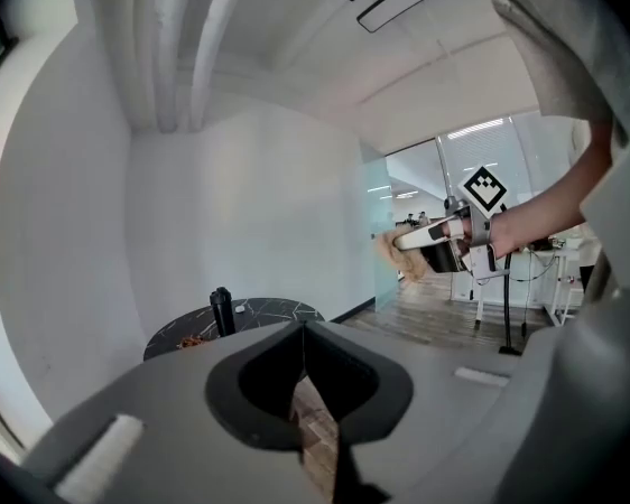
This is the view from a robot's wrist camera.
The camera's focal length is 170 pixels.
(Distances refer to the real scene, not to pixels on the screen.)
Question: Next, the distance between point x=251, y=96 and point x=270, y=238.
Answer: About 1.51 metres.

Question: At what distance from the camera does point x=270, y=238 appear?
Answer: About 1.42 metres.

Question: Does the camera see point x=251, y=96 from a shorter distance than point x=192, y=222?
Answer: No.

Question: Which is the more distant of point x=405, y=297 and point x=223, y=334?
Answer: Point x=405, y=297.

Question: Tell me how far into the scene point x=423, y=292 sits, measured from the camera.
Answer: About 2.52 metres.

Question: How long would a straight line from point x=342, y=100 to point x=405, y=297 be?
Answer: About 3.31 metres.

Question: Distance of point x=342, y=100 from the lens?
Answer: About 2.11 metres.

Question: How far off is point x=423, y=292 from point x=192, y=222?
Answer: About 3.17 metres.

